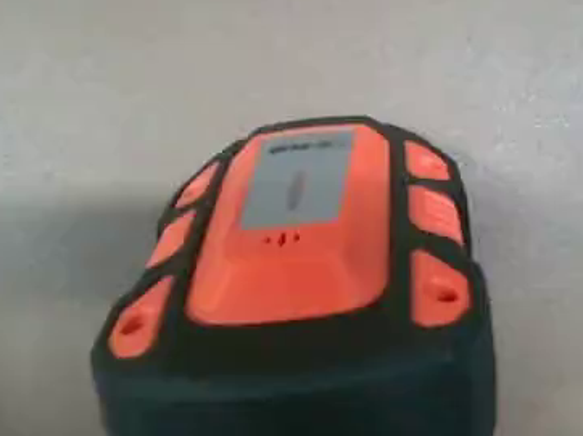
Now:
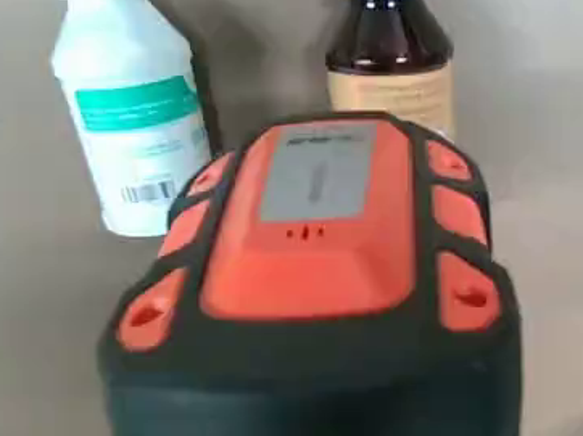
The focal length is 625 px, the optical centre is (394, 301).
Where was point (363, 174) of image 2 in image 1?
moved
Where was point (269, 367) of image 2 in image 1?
on the gripper
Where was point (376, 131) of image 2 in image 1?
moved
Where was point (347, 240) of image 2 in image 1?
moved
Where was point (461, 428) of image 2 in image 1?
on the gripper
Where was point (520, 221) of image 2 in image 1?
out of view
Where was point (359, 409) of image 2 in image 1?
on the gripper
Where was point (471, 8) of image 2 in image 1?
out of view
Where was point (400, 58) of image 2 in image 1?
out of view
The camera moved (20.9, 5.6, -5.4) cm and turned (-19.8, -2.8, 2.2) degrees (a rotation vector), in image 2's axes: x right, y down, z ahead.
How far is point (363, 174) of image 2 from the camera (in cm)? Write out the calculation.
In image 1: it moved, so can't triangulate
Estimated depth ≈ 11.1 cm
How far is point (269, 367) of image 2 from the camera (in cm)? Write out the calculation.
In image 1: it moves with the camera, so can't triangulate
Estimated depth ≈ 7.3 cm
